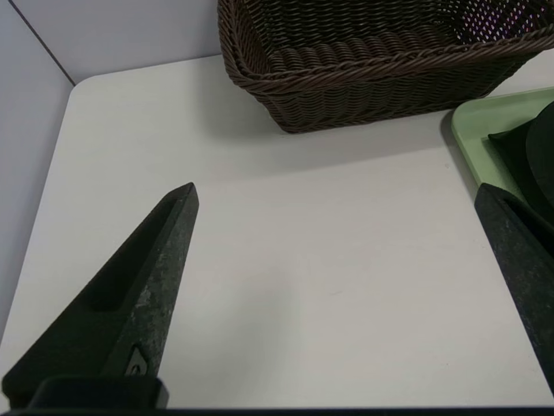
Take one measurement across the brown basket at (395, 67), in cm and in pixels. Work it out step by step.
True size ≈ 26.2 cm
Edge pixels: (225, 66), (520, 66)
Size in the image = 520 − 225 = 295 px
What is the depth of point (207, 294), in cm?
31.3
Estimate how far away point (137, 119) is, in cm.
43.2
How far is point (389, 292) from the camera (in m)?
0.300
